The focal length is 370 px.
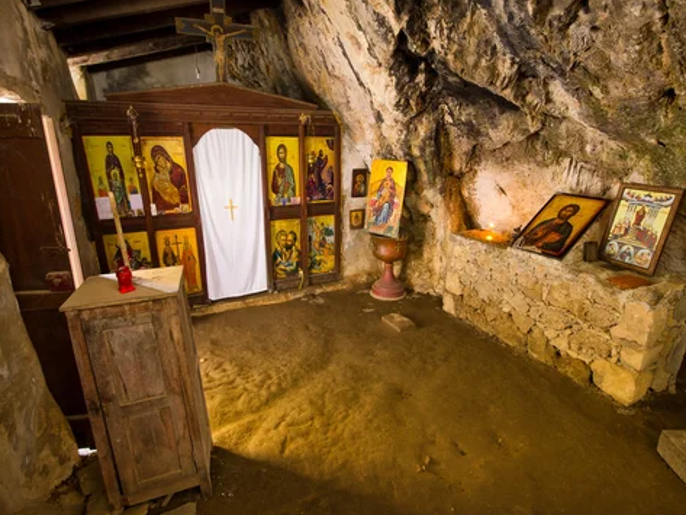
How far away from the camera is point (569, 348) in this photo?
406cm

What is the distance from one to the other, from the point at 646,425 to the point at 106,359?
447cm

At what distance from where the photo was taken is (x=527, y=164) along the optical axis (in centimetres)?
503

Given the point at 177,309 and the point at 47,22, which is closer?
the point at 177,309

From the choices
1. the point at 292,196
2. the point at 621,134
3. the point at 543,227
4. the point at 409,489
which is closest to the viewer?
the point at 409,489

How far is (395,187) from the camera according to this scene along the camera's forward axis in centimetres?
593

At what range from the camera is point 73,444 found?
10.3 ft

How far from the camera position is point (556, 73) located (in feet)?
11.3

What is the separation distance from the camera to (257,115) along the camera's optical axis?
5.64 metres

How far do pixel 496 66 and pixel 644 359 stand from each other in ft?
10.6

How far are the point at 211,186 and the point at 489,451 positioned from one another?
4.96 meters

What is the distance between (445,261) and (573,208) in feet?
6.66

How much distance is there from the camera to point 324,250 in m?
6.71

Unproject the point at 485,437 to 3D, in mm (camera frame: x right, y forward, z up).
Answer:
(1282, 3344, -1610)

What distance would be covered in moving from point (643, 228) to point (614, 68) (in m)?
1.72

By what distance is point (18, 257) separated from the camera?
2989 mm

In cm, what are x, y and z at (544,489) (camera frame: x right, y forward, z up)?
(154, 282, -176)

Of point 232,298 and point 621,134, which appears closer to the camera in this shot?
point 621,134

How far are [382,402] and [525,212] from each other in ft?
11.2

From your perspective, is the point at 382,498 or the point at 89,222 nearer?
the point at 382,498

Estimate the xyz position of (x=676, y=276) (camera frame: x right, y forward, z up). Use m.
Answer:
(3.33, 3.59, -0.19)

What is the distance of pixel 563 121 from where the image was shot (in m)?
4.10

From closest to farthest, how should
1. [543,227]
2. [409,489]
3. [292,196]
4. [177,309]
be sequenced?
[177,309] < [409,489] < [543,227] < [292,196]
